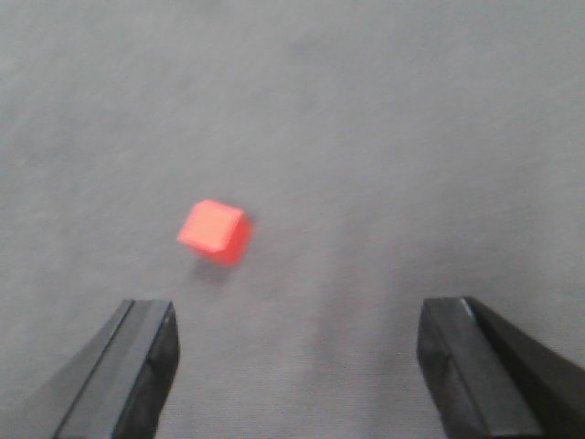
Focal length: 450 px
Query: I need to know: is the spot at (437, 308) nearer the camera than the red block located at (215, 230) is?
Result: yep
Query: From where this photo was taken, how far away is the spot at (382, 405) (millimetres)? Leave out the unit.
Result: 300
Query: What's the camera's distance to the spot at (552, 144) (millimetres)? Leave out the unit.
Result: 363
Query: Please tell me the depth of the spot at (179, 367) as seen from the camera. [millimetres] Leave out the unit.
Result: 332
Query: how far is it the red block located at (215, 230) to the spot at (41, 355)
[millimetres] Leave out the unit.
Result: 171
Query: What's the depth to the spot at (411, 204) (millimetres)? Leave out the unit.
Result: 362
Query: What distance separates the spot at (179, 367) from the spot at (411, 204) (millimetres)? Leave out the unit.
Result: 216
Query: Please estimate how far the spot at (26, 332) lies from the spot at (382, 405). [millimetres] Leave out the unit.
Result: 284
